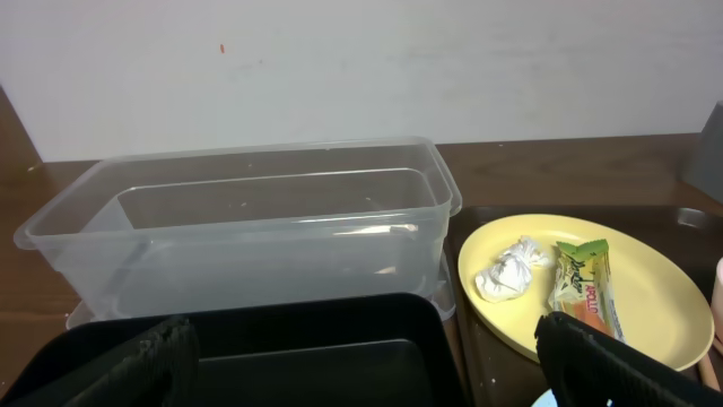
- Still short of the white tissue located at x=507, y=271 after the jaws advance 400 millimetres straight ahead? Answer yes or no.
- No
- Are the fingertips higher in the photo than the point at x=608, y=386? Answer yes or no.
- Yes
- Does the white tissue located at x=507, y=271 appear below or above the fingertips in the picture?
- Above
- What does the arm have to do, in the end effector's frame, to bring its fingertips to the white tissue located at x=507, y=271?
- Right: 12.1 centimetres, down: 11.5 centimetres, forward: 18.1 centimetres
